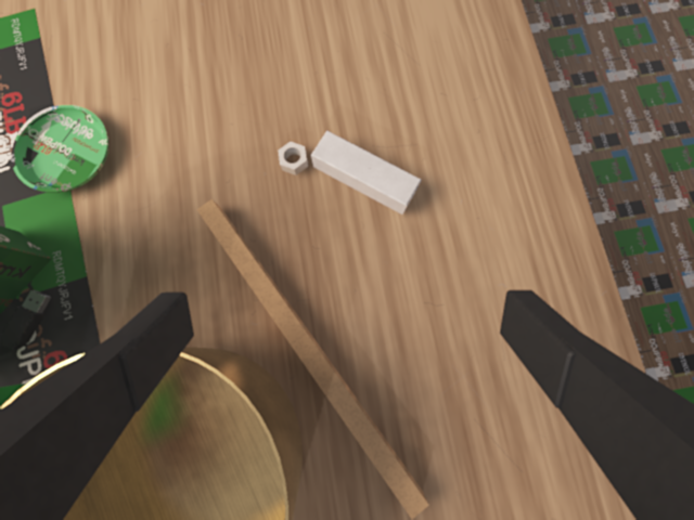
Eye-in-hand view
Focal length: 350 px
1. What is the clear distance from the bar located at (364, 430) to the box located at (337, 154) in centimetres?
Approx. 7 cm.
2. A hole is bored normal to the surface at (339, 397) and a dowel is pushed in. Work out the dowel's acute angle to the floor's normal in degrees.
Approx. 0°.
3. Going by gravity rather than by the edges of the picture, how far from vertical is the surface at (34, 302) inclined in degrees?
Approx. 89°.
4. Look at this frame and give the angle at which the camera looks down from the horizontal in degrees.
Approx. 78°.
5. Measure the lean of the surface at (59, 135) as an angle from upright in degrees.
Approx. 90°.
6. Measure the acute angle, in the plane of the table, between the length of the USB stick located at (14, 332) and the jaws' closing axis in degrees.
Approx. 67°.
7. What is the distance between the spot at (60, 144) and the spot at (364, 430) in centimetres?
Approx. 30 cm.
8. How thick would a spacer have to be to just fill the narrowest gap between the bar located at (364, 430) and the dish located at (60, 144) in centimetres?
Approx. 8 cm.
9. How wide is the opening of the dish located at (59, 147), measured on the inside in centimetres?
Approx. 7 cm.
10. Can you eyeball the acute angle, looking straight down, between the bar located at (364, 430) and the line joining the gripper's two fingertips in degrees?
Approx. 54°.
